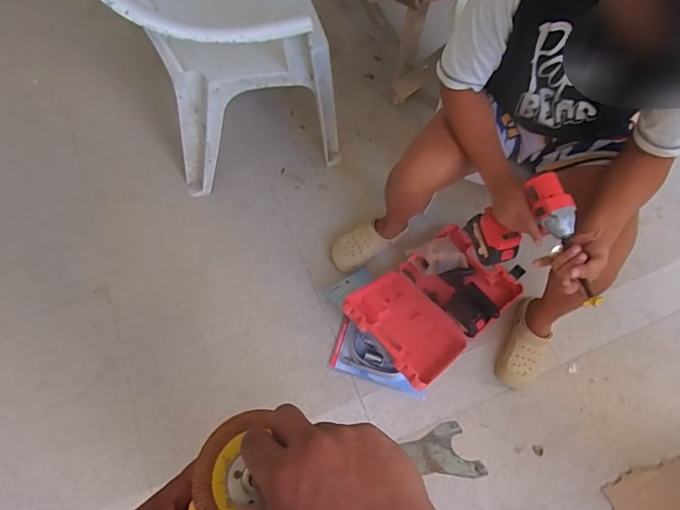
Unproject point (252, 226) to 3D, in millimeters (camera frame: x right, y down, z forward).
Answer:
(-288, -93, 1450)

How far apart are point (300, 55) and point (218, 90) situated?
241mm

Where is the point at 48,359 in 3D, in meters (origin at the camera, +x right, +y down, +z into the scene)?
(-0.820, 0.294, 1.226)

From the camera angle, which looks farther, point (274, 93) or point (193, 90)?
point (274, 93)

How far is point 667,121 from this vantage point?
843 mm

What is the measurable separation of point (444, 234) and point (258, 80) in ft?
2.448

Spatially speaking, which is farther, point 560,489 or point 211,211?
point 211,211

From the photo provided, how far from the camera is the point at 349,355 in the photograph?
1269 mm

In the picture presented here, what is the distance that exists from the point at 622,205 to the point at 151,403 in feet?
4.085

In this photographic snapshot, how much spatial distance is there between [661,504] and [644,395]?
0.909 ft

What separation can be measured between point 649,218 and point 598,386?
642mm

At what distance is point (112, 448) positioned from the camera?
1176 millimetres

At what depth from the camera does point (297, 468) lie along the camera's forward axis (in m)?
0.253

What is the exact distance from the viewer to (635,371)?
131.5 centimetres

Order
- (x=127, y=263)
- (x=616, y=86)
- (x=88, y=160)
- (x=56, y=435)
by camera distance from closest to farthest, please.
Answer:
(x=616, y=86) → (x=56, y=435) → (x=127, y=263) → (x=88, y=160)

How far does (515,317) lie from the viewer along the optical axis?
4.432 ft

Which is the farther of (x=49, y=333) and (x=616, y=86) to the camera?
(x=49, y=333)

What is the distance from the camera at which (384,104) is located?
1781mm

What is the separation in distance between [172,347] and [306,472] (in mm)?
1160

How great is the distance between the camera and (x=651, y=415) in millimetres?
1266

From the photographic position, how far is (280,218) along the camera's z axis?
1491 mm

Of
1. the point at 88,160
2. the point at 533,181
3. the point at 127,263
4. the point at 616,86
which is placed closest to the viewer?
the point at 533,181

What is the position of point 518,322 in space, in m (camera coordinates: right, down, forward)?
(0.523, 0.199, 1.309)
